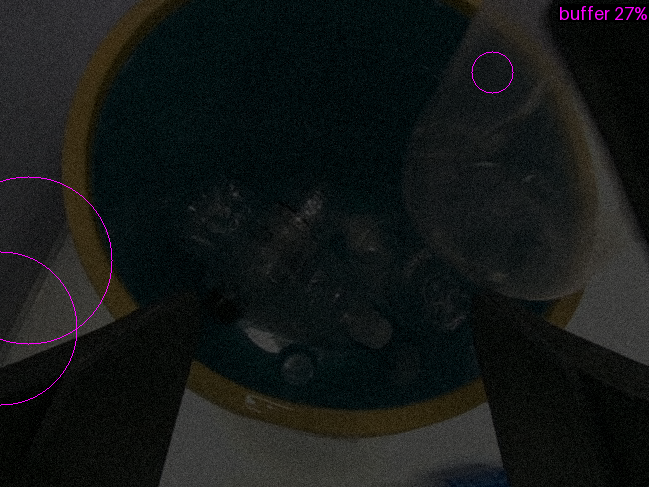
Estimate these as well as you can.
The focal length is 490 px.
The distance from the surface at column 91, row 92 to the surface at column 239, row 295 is 9.2 inches.
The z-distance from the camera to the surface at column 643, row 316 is 20.4 inches.
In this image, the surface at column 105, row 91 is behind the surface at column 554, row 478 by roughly 5.0 inches.
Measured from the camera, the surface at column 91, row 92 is 8.2 inches away.
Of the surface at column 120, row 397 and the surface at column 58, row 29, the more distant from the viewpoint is the surface at column 58, row 29.
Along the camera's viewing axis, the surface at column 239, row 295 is 16.4 inches out.
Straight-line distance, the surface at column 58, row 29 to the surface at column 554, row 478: 18.4 inches.
